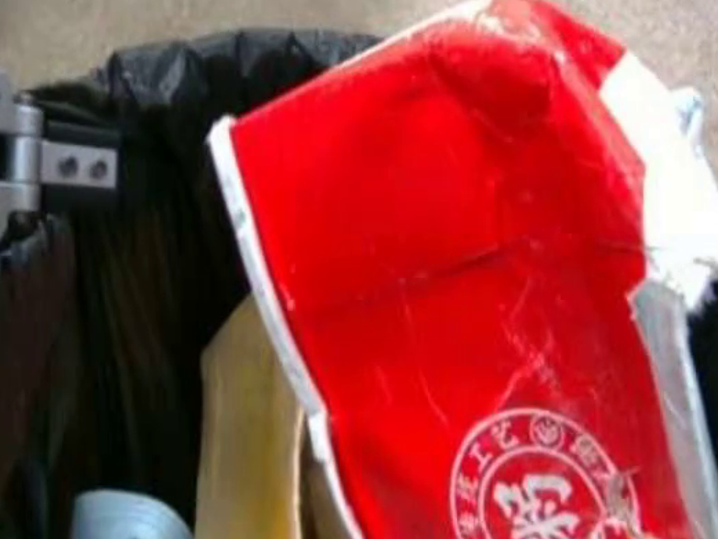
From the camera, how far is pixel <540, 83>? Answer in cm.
11 cm
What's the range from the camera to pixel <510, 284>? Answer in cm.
11 cm
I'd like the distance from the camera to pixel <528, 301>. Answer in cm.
11 cm
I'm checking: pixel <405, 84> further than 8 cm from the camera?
yes
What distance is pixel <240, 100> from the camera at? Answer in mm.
242 mm
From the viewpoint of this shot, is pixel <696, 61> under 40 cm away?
no
